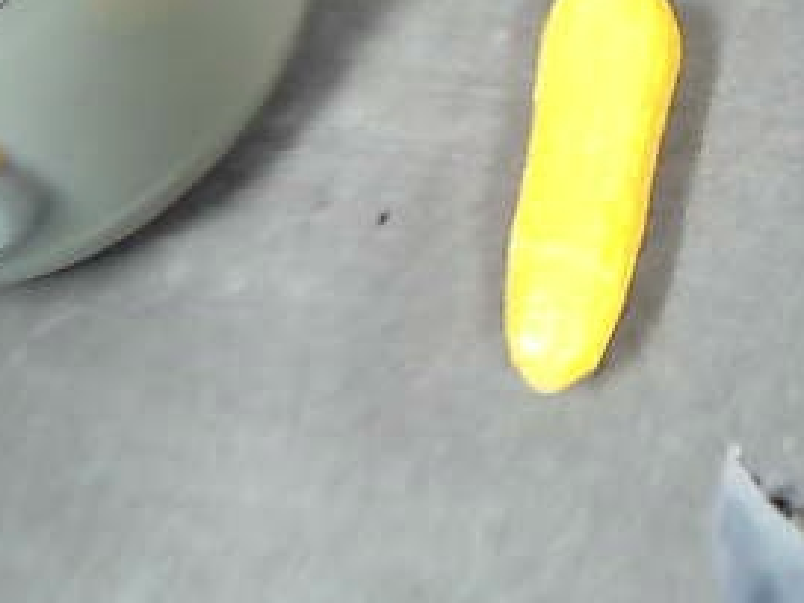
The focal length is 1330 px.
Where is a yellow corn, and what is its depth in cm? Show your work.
Pixel: (613, 42)
Edge pixels: (523, 173), (649, 193)
Span in pixels = sqrt((649 - 523)^2 + (193 - 173)^2) = 128 px
Actual span: about 3.7 cm
Depth = focal length * actual span / span in pixels = 1330 * 3.7 / 128 = 38.4 cm
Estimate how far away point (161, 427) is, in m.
0.439
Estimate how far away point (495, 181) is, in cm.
43.6
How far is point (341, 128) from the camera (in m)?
0.465
